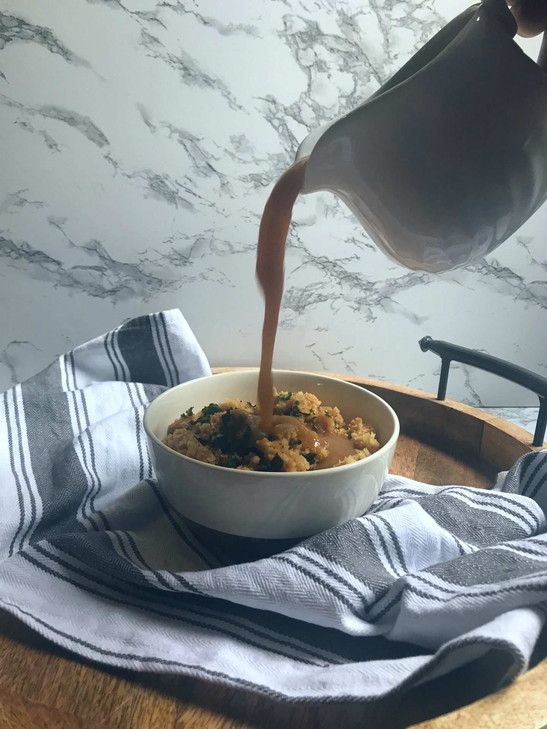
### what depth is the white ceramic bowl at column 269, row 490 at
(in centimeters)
48.6

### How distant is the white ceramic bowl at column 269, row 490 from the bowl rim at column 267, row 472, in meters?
0.010

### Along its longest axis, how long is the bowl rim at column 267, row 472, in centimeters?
15.2

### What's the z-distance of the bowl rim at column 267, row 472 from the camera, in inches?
19.1

